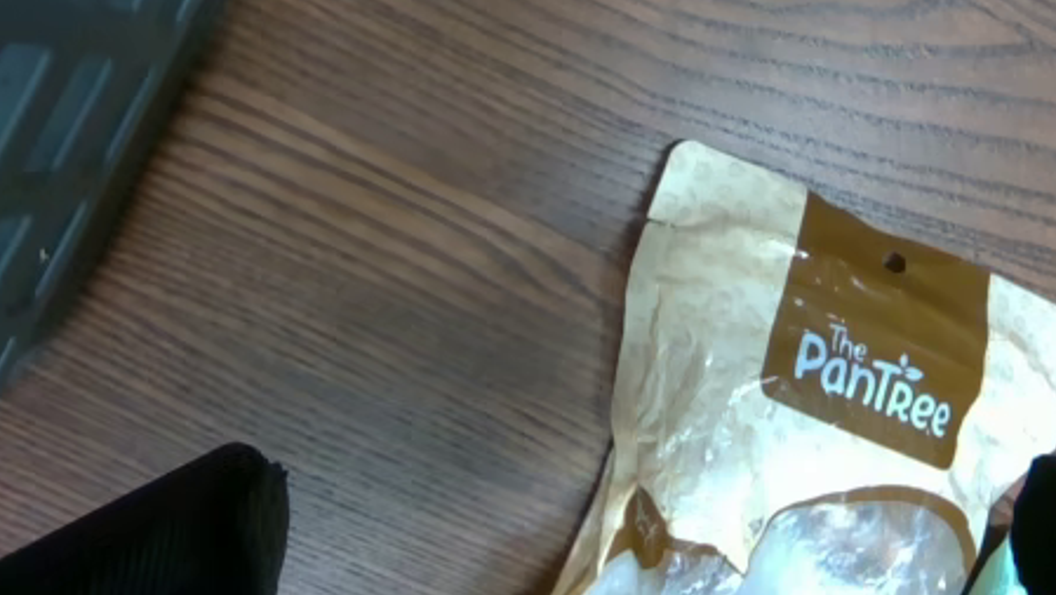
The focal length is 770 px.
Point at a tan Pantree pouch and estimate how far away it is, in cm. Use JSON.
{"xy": [850, 372], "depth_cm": 21.4}
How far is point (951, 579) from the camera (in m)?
0.230
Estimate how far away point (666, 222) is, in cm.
22.9
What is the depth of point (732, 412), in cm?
20.8
